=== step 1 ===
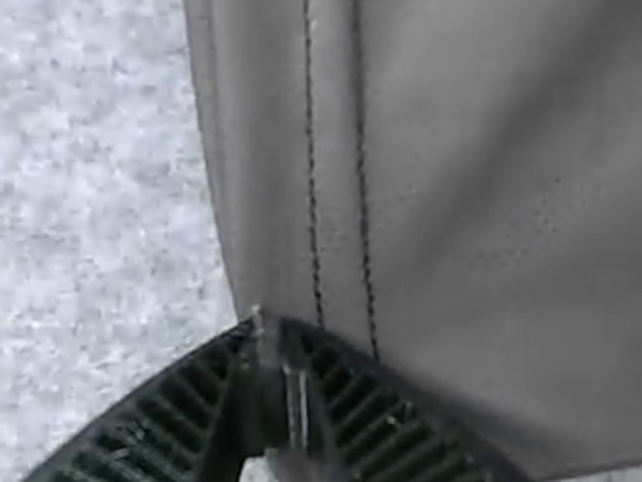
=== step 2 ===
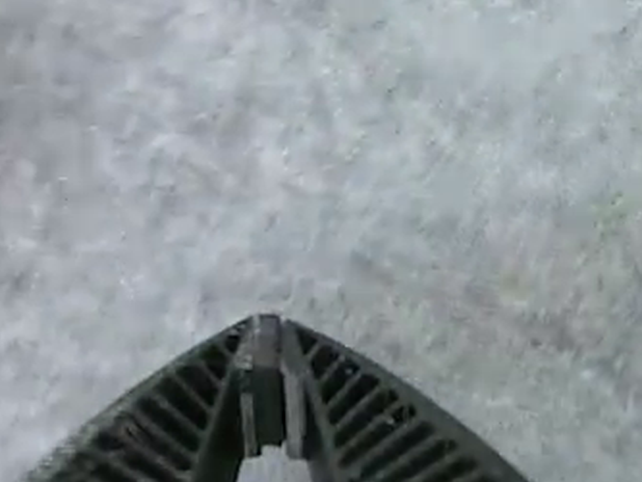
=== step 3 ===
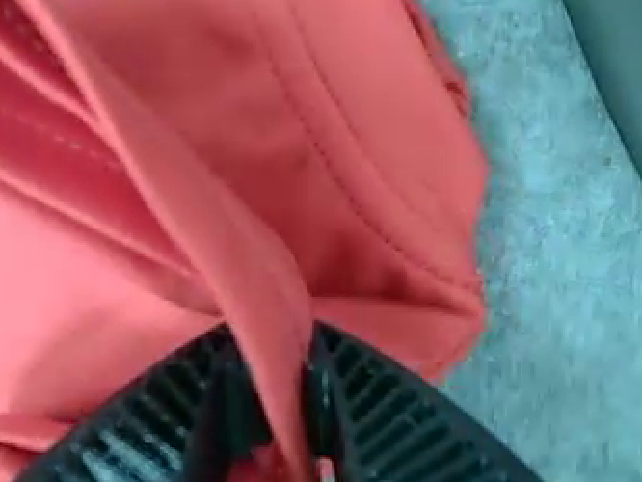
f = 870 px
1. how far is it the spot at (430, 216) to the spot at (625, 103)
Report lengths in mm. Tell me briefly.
I get 49 millimeters.
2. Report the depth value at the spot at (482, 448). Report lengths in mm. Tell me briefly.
Estimated at 98 millimeters.
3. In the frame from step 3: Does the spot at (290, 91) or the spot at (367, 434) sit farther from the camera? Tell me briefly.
The more distant is the spot at (290, 91).
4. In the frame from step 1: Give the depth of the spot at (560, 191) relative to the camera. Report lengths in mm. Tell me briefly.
Approximately 115 millimeters.
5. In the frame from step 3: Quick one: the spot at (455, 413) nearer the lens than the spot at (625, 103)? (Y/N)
Y
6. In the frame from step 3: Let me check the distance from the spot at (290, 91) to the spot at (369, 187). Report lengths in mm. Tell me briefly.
Around 23 millimeters.
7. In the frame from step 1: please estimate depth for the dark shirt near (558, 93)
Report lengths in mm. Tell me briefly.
Somewhere near 112 millimeters.
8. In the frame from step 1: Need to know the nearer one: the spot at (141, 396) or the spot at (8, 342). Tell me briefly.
The spot at (141, 396), I think.
